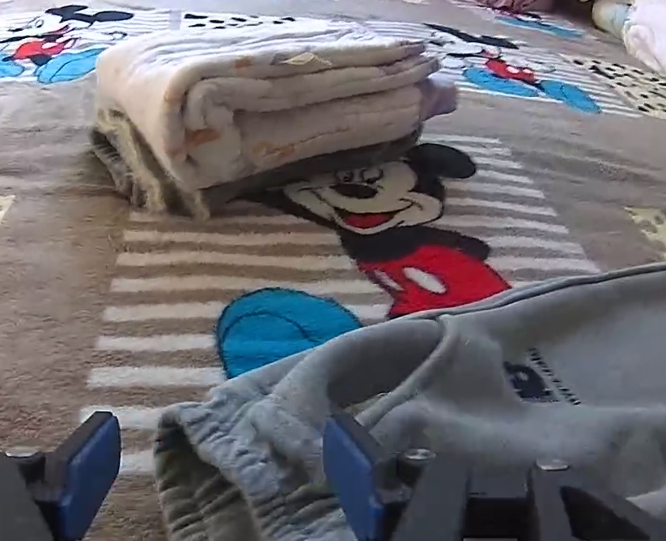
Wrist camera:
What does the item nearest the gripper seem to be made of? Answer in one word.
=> Fabric
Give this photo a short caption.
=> Gripper and clothes on a Mickey Mouse blanket
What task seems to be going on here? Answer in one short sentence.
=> The robot seems to be folding laundry on a bed.
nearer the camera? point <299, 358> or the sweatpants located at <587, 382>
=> point <299, 358>
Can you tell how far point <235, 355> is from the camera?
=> about 10.3 inches
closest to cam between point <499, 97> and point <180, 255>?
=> point <180, 255>
